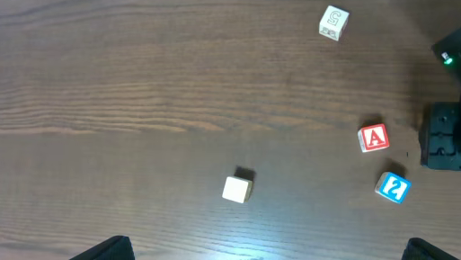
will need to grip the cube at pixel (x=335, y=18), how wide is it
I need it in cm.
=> Approx. 3.3 cm
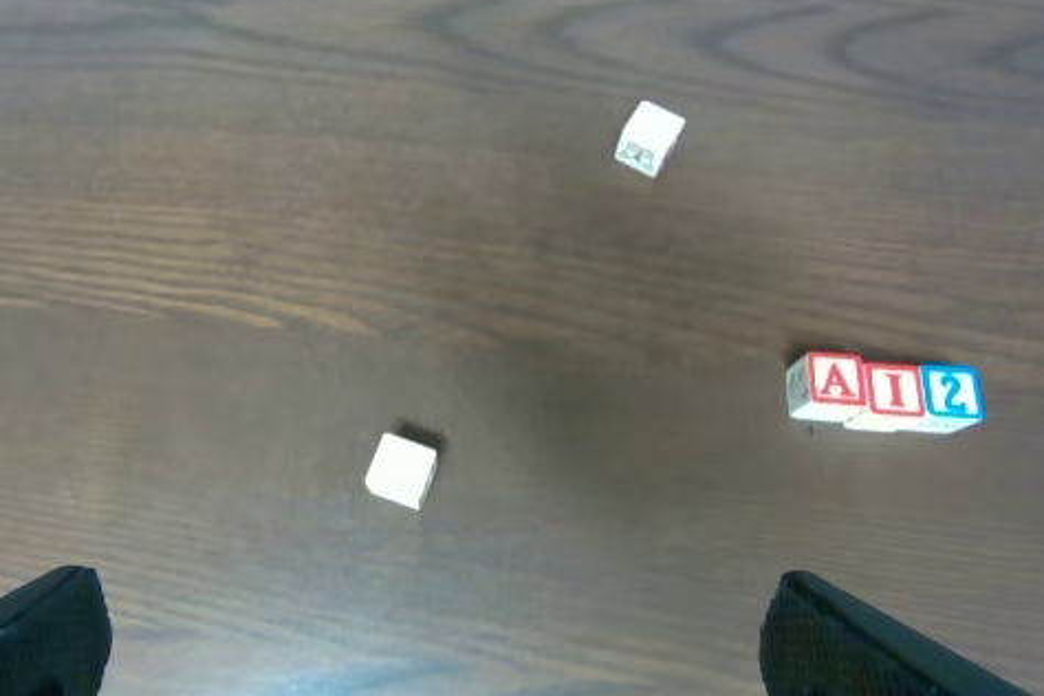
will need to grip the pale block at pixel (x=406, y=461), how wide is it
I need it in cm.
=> Approx. 3.2 cm
